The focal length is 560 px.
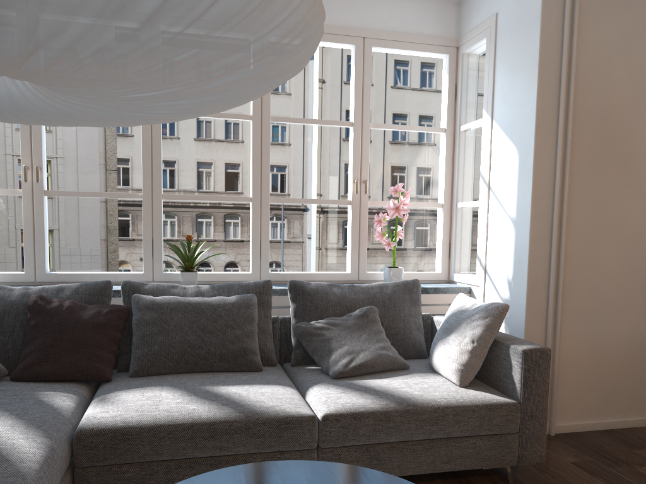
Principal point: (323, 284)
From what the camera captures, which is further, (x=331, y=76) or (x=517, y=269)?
(x=331, y=76)

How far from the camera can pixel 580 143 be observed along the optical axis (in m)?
3.16

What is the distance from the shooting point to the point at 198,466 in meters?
2.22

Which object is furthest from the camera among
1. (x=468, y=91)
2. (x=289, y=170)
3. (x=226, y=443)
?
(x=289, y=170)

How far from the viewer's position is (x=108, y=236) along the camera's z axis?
55.8 m

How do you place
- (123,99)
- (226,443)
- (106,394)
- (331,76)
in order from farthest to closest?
(331,76) > (106,394) > (226,443) > (123,99)

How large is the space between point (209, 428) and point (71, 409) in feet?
1.98

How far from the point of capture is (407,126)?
154 inches

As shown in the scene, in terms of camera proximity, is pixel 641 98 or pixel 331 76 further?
pixel 331 76

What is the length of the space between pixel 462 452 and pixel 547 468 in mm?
610

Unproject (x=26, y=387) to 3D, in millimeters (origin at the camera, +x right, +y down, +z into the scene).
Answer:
(-1341, 467, 2520)

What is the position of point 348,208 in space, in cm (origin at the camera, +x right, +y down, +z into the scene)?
(159, -470, 3462)

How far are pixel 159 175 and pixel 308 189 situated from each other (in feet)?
175

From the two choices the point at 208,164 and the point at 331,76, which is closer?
the point at 331,76

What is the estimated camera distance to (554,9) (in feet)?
9.97

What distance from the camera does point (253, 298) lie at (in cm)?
305

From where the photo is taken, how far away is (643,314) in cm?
338

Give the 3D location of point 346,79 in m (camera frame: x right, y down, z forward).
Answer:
(2.17, -19.25, 52.54)

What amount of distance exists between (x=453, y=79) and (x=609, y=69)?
1072 mm

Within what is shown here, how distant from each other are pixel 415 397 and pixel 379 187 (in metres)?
51.7

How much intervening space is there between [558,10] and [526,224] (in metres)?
1.17

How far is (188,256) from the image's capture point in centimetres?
346

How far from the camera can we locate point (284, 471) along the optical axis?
1.61 metres
